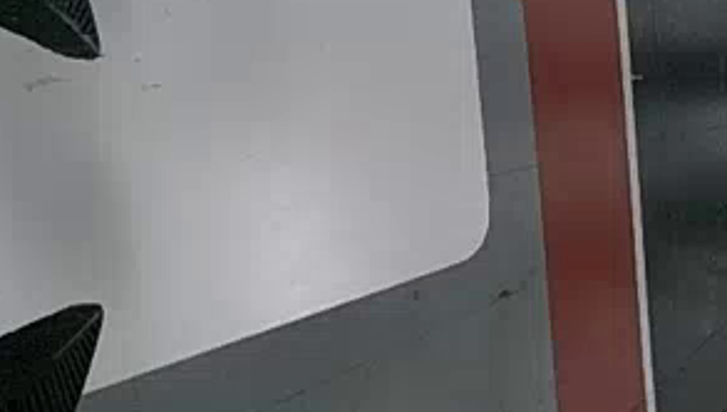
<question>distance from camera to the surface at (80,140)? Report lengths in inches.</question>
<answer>8.9 inches</answer>
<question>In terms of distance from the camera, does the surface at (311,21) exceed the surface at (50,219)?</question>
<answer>Yes</answer>
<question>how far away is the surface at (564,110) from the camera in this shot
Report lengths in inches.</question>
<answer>88.1 inches</answer>
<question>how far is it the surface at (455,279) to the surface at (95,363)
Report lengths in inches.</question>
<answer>61.5 inches</answer>
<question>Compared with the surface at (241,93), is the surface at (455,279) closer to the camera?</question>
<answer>No</answer>
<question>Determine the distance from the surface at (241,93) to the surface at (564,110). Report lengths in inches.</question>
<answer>85.1 inches</answer>
